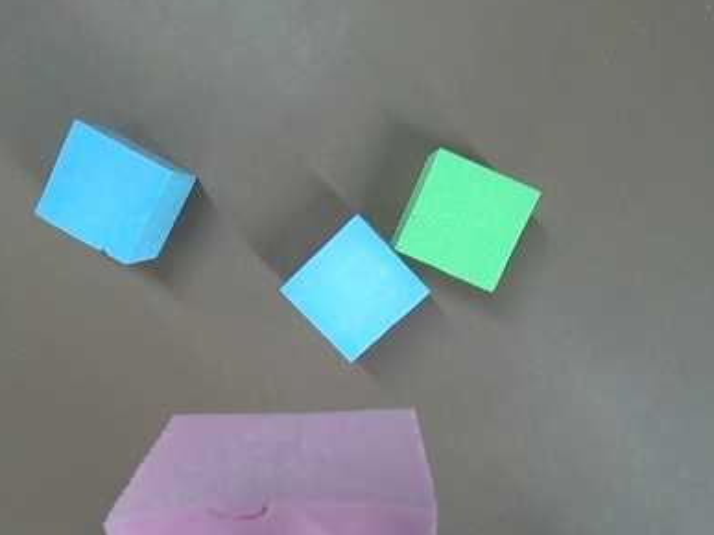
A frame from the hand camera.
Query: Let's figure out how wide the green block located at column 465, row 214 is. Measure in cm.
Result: 6.2 cm
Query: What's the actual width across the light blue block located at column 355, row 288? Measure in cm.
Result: 6.1 cm
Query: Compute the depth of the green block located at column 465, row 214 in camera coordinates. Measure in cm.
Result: 38.9 cm
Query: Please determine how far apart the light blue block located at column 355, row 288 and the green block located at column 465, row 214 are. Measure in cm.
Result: 7.3 cm
